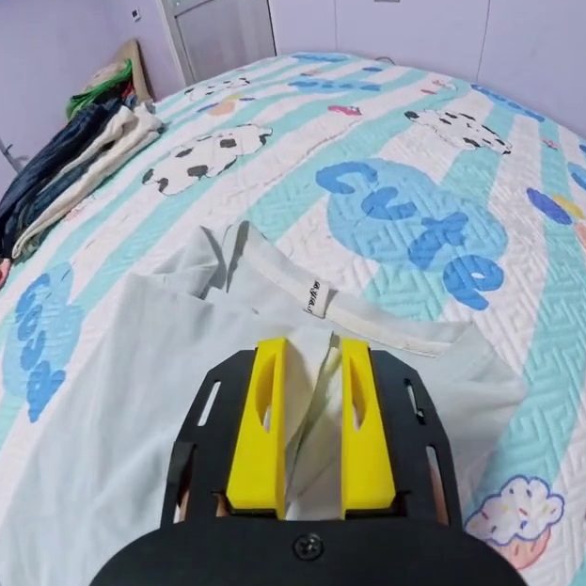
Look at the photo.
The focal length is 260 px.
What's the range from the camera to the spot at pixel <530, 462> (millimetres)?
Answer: 105 mm
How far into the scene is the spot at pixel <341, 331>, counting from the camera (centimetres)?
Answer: 18.5 cm
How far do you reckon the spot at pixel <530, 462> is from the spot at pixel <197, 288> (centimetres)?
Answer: 28.7 cm
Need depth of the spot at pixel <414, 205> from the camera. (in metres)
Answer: 0.250 m
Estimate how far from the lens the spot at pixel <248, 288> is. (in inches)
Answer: 8.5 in
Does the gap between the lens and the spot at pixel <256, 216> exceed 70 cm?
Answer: no
